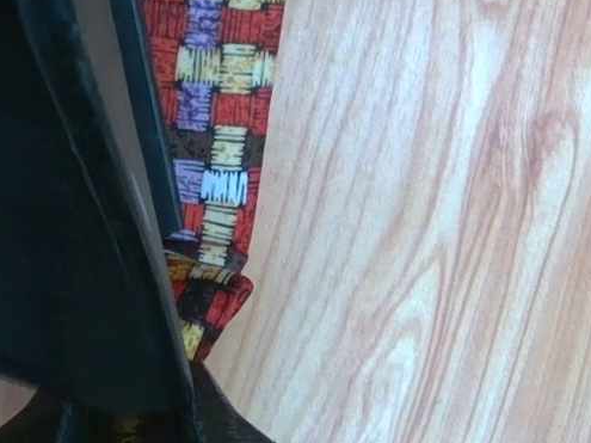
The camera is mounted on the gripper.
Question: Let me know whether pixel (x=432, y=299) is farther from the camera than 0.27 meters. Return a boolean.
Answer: False

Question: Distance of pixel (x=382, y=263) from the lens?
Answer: 0.159 meters

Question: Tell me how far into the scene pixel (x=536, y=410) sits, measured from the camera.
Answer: 0.165 meters

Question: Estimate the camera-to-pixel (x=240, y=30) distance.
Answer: 0.144 meters

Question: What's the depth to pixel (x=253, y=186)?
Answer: 0.148 meters

